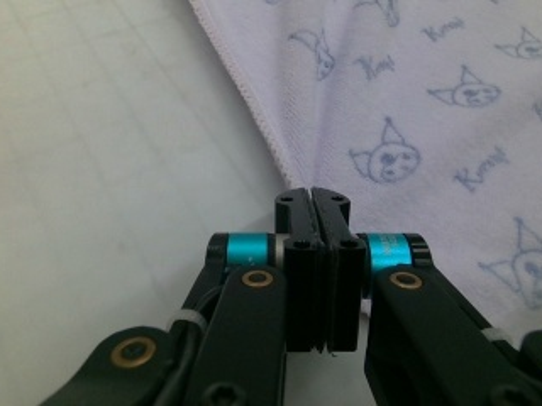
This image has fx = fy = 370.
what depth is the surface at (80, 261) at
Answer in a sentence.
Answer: The depth is 10.5 cm.
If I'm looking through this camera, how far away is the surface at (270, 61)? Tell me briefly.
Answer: About 15.3 cm from the camera.
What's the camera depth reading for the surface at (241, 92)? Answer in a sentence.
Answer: It's roughly 13.5 cm from the lens.
